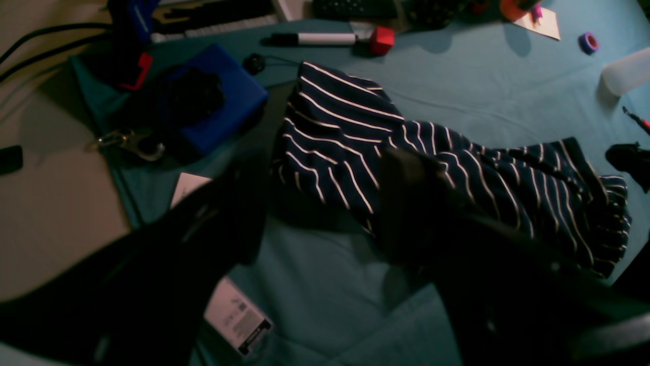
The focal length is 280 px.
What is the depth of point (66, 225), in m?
0.316
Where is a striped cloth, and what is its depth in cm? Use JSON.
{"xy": [533, 184], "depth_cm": 42.9}
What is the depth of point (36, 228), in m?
0.308
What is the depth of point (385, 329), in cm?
38.9
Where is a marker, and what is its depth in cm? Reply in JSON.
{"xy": [281, 38], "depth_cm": 41.6}
